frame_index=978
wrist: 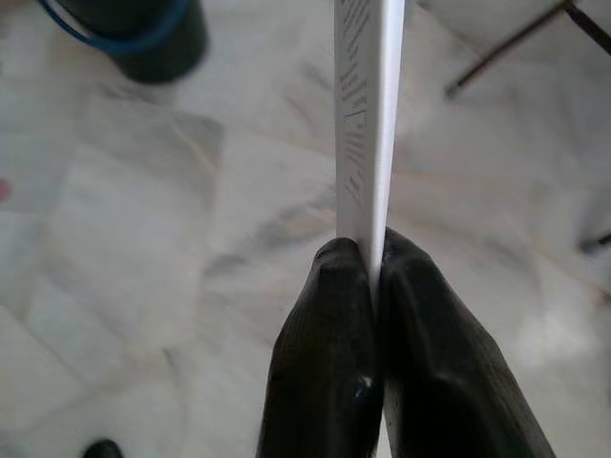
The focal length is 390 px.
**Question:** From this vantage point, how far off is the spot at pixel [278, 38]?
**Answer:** Maybe 90.4 centimetres.

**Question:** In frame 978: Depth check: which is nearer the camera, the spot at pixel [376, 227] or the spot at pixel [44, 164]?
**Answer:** The spot at pixel [376, 227] is nearer.

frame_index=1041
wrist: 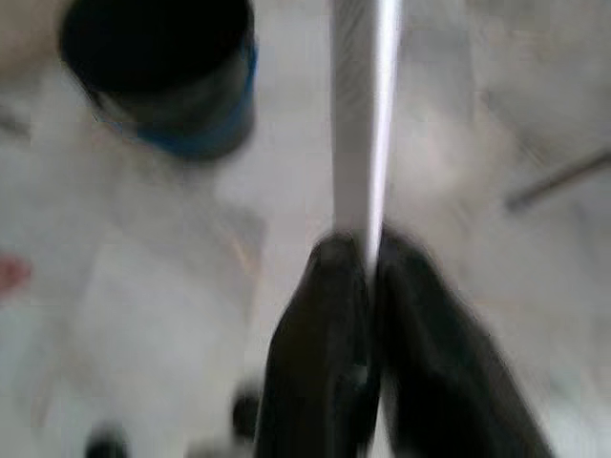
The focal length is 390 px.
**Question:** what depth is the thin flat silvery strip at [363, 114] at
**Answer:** I'd estimate 7.7 centimetres.

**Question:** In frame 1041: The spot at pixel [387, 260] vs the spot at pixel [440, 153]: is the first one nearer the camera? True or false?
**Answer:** true

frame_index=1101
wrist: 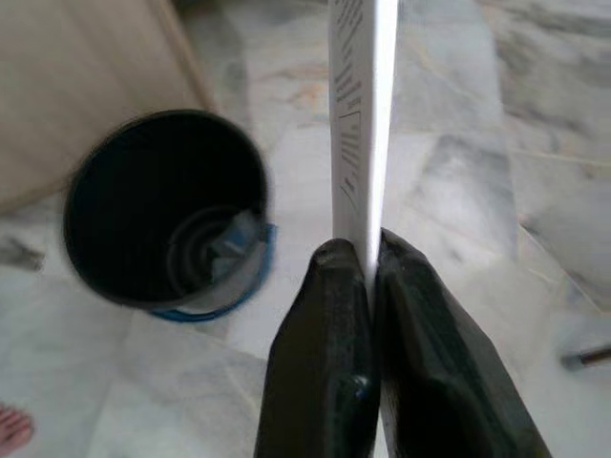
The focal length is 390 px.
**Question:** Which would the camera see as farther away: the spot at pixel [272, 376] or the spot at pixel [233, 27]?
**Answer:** The spot at pixel [233, 27], it's more distant.

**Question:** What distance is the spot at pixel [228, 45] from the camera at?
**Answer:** Around 93.9 centimetres.

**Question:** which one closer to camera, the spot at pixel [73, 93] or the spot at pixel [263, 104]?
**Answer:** The spot at pixel [73, 93] is nearer.

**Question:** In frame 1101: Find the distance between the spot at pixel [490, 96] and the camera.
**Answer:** I'd say 86.6 centimetres.

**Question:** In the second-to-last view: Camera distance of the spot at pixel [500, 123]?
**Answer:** Estimated at 86.4 centimetres.

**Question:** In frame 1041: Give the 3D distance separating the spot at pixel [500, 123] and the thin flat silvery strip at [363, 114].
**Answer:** Roughly 92.2 centimetres.

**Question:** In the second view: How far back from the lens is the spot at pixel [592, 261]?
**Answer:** Somewhere near 82.3 centimetres.

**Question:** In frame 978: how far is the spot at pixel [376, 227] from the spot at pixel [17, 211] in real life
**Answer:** It comes to 97.0 centimetres.

